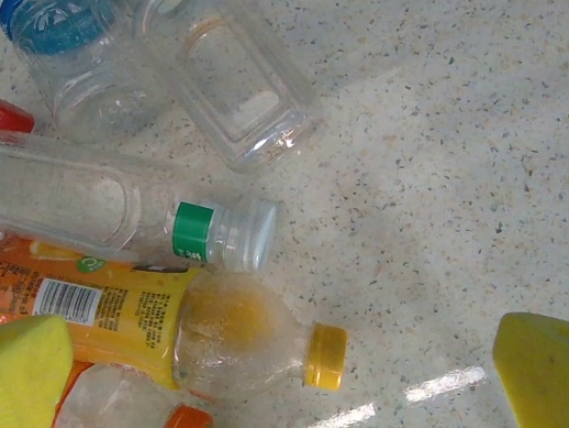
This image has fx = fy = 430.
Question: Suppose a detector swapped the horizontal pixel positions of the yellow cap near (324, 358) and the barcode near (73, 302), with x growing rightward. Would the x-value it gives the yellow cap near (324, 358) be too small or too large?
Answer: too small

Question: Is it untrue that the barcode is not left of the yellow cap near (324, 358)?
Answer: yes

